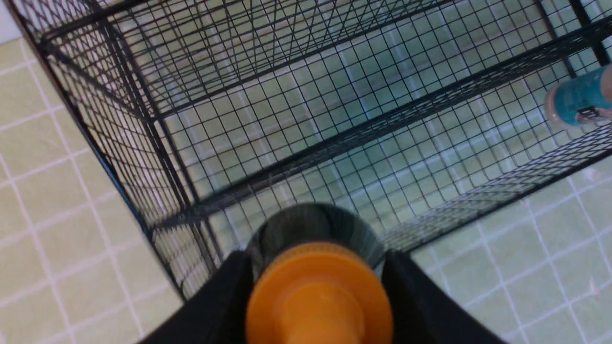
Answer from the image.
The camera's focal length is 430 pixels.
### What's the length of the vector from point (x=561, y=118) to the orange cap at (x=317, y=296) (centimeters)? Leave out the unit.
32.0

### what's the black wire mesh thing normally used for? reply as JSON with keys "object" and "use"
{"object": "black wire mesh basket", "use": "holding and organizing items"}

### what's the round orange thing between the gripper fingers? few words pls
looks like a container's cap

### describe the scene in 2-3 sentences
A dark gripper at the bottom of the view is holding something with a round orange top over a black wire mesh basket with divided sections. The basket sits on a pale tiled surface, and a blue item is partly visible at the right edge. Most of the basket looks empty.

